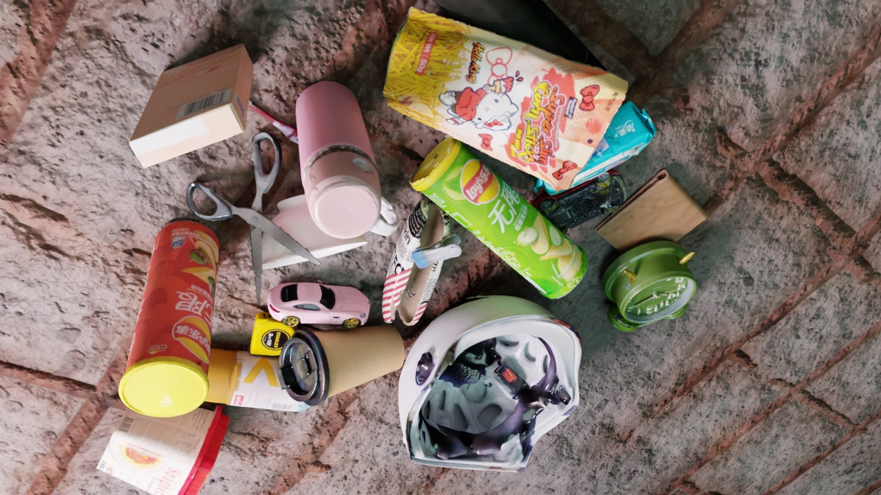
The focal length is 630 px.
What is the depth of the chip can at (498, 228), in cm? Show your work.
Opposite edges: (425, 156), (579, 282)
Actual size across the line of sight ≈ 22.1 cm
Size in pixels = √((579 − 425)² + (282 − 156)²) = 199 px
Depth = focal length × actual size / size in pixels = 630 × 22.1 / 199 = 70.0 cm
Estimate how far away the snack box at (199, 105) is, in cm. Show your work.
Opposite edges: (132, 133), (250, 91)
Actual size across the line of sight ≈ 10.7 cm
Size in pixels = √((250 − 132)² + (133 − 91)²) = 125 px
Depth = focal length × actual size / size in pixels = 630 × 10.7 / 125 = 53.9 cm
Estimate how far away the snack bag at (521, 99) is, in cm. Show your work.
Opposite edges: (395, 38), (601, 139)
Actual size across the line of sight ≈ 21.6 cm
Size in pixels = √((601 − 395)² + (139 − 38)²) = 229 px
Depth = focal length × actual size / size in pixels = 630 × 21.6 / 229 = 59.4 cm
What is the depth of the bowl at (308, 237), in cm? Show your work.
Opposite edges: (262, 267), (366, 240)
Actual size across the line of sight ≈ 11.6 cm
Size in pixels = √((366 − 262)² + (267 − 240)²) = 107 px
Depth = focal length × actual size / size in pixels = 630 × 11.6 / 107 = 68.3 cm
